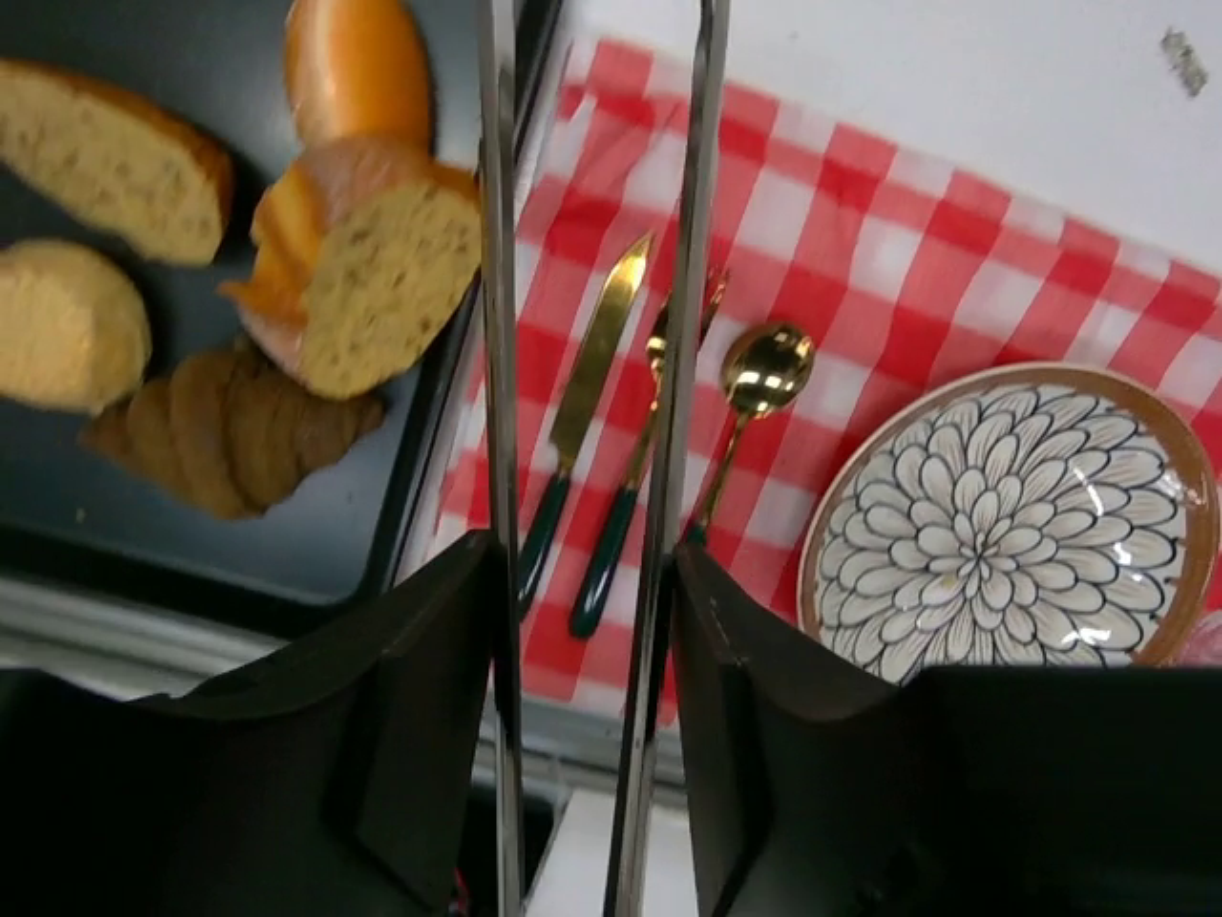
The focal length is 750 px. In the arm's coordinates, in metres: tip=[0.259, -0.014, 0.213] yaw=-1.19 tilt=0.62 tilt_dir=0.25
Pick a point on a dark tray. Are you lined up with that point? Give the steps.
Dark tray: at (289, 547)
Where the gripper would land if lowered straight down: (558, 386)
Offset right in the picture ≈ -0.130 m
Offset up in the picture ≈ -0.077 m
Picture right, in the arm's axes = (cos(yaw), sin(yaw)) = (cos(-1.19), sin(-1.19)) = (0.372, -0.928)
Picture up, in the arm's axes = (-sin(yaw), cos(yaw)) = (0.928, 0.372)
Move = offset right * picture right + offset up * picture up = -0.130 * (0.372, -0.928) + (-0.077) * (0.928, 0.372) = (-0.120, 0.092) m
Goal = tip + move = (0.259, -0.014) + (-0.120, 0.092) = (0.139, 0.078) m
Distance to move = sqrt((-0.120)^2 + 0.092^2) = 0.151 m
Lined up (within 0.02 m)? 0.151 >= 0.02, so no
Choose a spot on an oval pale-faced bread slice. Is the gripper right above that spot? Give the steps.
Oval pale-faced bread slice: at (111, 163)
Where the gripper would land if lowered straight down: (558, 386)
Offset right in the picture ≈ -0.169 m
Offset up in the picture ≈ 0.090 m
Picture right, in the arm's axes = (cos(yaw), sin(yaw)) = (cos(-1.19), sin(-1.19)) = (0.372, -0.928)
Picture up, in the arm's axes = (-sin(yaw), cos(yaw)) = (0.928, 0.372)
Move = offset right * picture right + offset up * picture up = -0.169 * (0.372, -0.928) + 0.090 * (0.928, 0.372) = (0.021, 0.190) m
Goal = tip + move = (0.259, -0.014) + (0.021, 0.190) = (0.280, 0.176) m
Distance to move = sqrt(0.021^2 + 0.190^2) = 0.191 m
Lined up (within 0.02 m)? 0.191 >= 0.02, so no
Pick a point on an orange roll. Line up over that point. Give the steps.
Orange roll: at (356, 67)
Where the gripper would land if lowered straight down: (558, 386)
Offset right in the picture ≈ -0.071 m
Offset up in the picture ≈ 0.121 m
Picture right, in the arm's axes = (cos(yaw), sin(yaw)) = (cos(-1.19), sin(-1.19)) = (0.372, -0.928)
Picture up, in the arm's axes = (-sin(yaw), cos(yaw)) = (0.928, 0.372)
Move = offset right * picture right + offset up * picture up = -0.071 * (0.372, -0.928) + 0.121 * (0.928, 0.372) = (0.086, 0.111) m
Goal = tip + move = (0.259, -0.014) + (0.086, 0.111) = (0.345, 0.097) m
Distance to move = sqrt(0.086^2 + 0.111^2) = 0.140 m
Lined up before the move (within 0.02 m)? 0.140 >= 0.02, so no
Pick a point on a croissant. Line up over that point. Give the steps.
Croissant: at (230, 428)
Where the gripper would land if lowered straight down: (558, 386)
Offset right in the picture ≈ -0.132 m
Offset up in the picture ≈ -0.010 m
Picture right, in the arm's axes = (cos(yaw), sin(yaw)) = (cos(-1.19), sin(-1.19)) = (0.372, -0.928)
Picture up, in the arm's axes = (-sin(yaw), cos(yaw)) = (0.928, 0.372)
Move = offset right * picture right + offset up * picture up = -0.132 * (0.372, -0.928) + (-0.010) * (0.928, 0.372) = (-0.058, 0.119) m
Goal = tip + move = (0.259, -0.014) + (-0.058, 0.119) = (0.201, 0.105) m
Distance to move = sqrt((-0.058)^2 + 0.119^2) = 0.132 m
Lined up before the move (within 0.02 m)? 0.132 >= 0.02, so no
